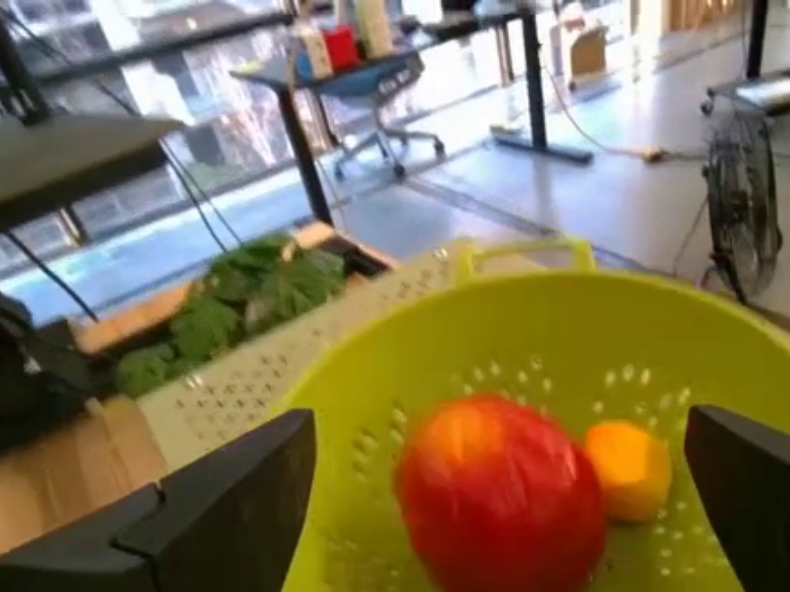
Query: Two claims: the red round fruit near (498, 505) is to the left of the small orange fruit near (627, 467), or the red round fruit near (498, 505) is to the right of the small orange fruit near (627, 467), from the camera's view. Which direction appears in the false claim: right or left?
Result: right
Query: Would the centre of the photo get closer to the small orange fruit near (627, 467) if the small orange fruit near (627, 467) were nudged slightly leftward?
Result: yes
